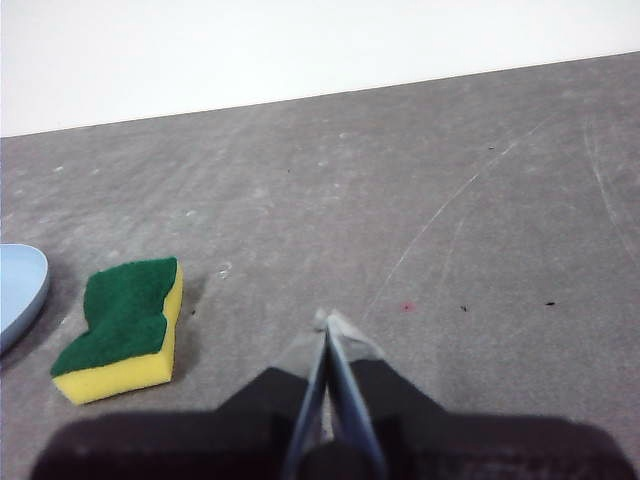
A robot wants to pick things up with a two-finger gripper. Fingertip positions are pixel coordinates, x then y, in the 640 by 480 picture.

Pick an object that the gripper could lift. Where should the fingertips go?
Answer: [[80, 320], [194, 305]]

